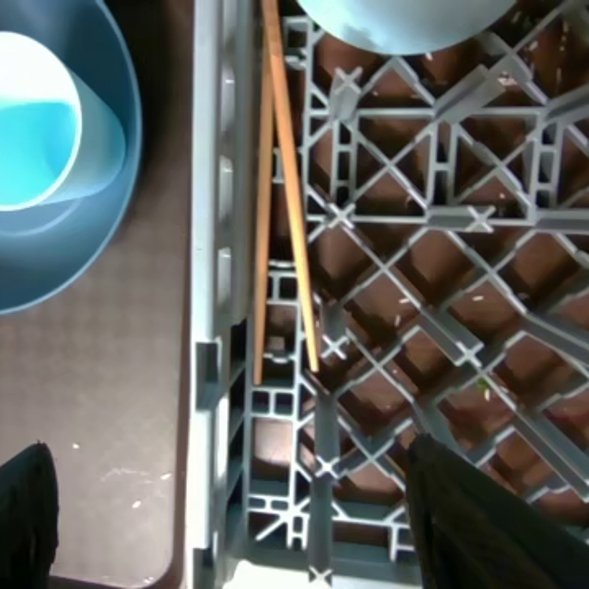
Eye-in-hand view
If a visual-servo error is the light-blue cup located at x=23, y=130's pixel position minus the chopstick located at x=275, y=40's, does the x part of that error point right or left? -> Left
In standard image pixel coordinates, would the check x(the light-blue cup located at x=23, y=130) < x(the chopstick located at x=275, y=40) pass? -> Yes
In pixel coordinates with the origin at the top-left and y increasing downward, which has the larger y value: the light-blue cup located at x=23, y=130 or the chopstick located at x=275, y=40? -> The light-blue cup
